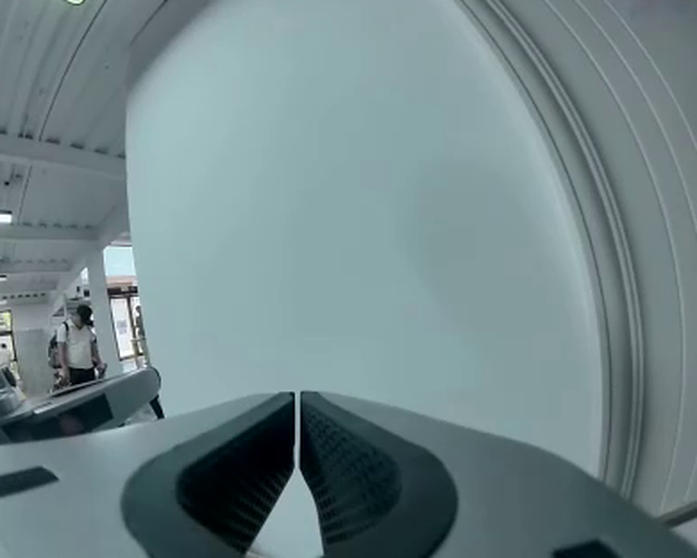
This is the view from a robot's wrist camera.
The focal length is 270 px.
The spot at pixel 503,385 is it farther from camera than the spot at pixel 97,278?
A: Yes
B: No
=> B: No
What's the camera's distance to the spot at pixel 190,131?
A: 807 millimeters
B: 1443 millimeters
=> A: 807 millimeters
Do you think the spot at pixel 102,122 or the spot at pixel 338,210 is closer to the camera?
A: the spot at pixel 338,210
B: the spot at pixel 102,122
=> A: the spot at pixel 338,210
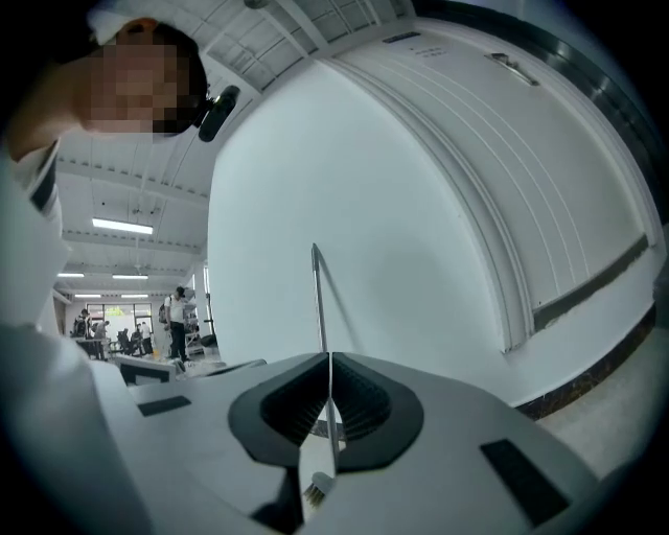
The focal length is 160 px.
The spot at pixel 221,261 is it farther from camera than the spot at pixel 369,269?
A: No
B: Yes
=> B: Yes
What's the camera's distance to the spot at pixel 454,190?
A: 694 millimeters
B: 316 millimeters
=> B: 316 millimeters
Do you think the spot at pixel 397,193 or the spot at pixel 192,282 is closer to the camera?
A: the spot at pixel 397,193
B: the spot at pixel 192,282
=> A: the spot at pixel 397,193
